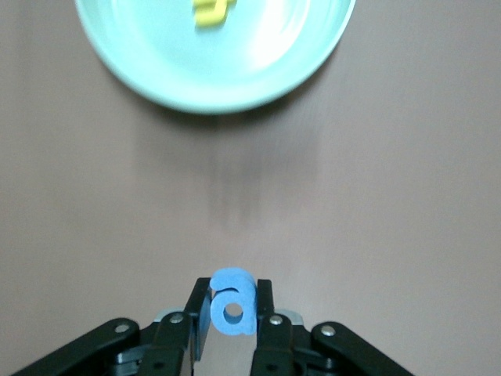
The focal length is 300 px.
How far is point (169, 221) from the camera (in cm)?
23.9
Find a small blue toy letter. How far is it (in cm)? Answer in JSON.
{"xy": [233, 285], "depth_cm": 14.0}
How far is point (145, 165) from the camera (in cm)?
23.9
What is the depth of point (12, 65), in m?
0.240
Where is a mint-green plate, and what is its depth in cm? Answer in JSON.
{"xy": [232, 66], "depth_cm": 22.8}
